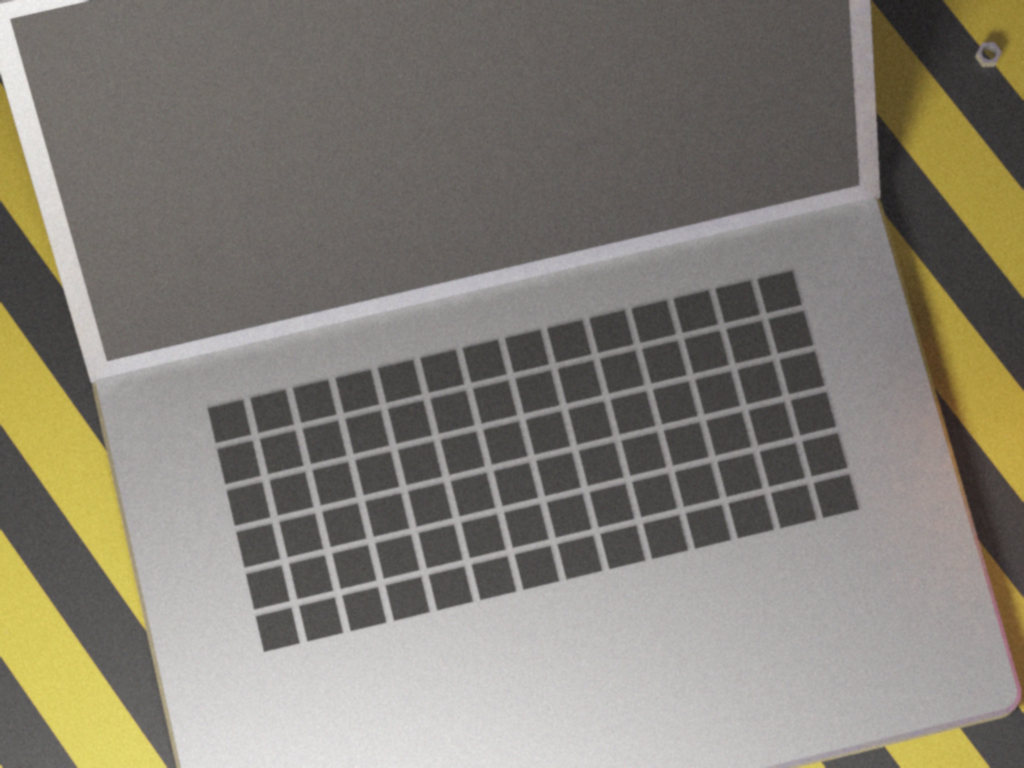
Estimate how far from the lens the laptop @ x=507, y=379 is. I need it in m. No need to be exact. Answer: 1.6 metres
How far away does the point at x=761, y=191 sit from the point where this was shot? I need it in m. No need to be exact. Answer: 1.6 metres
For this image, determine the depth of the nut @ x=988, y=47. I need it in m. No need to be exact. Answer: 1.6 metres
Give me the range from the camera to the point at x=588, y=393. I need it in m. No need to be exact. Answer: 1.6 metres
